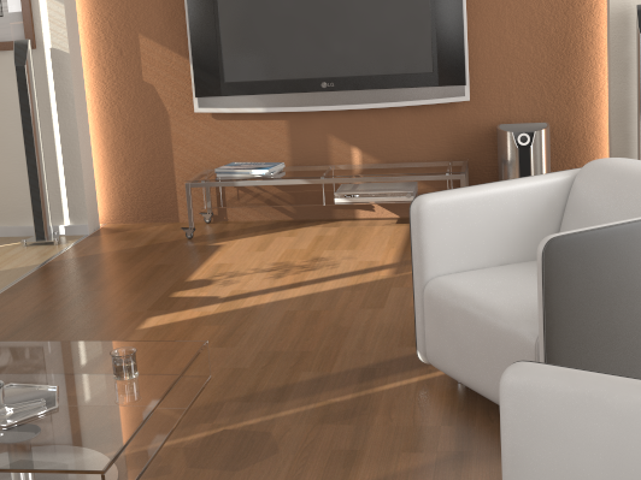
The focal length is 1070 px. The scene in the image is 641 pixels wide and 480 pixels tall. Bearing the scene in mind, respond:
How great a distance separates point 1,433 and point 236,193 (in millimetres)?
3648

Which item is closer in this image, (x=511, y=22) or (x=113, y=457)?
(x=113, y=457)

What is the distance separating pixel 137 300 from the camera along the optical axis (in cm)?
496

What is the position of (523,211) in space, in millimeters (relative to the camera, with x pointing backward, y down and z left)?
(-3794, -103, -722)

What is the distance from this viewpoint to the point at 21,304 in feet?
16.4

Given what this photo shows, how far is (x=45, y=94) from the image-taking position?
616cm

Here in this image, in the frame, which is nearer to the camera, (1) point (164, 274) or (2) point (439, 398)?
(2) point (439, 398)

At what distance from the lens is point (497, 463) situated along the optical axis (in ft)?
10.3

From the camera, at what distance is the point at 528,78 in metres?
5.91

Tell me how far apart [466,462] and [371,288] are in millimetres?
1808

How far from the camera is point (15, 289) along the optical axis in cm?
527

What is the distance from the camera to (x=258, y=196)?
6.18 meters

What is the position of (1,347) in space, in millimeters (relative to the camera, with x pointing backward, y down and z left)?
(-3504, 347, 1035)

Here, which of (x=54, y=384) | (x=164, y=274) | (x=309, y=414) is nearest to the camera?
(x=54, y=384)

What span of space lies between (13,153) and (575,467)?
4.92 meters

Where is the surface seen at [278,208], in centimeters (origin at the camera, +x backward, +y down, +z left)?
(-635, -19, 25)

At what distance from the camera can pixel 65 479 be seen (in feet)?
9.23

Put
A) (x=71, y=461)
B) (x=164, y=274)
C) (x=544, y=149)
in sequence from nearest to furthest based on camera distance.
(x=71, y=461)
(x=164, y=274)
(x=544, y=149)

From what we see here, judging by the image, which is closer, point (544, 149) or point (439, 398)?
point (439, 398)

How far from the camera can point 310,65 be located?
601 centimetres

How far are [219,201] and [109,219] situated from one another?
2.78 feet

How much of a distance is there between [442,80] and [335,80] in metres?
0.60

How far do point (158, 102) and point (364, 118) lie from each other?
4.05 ft
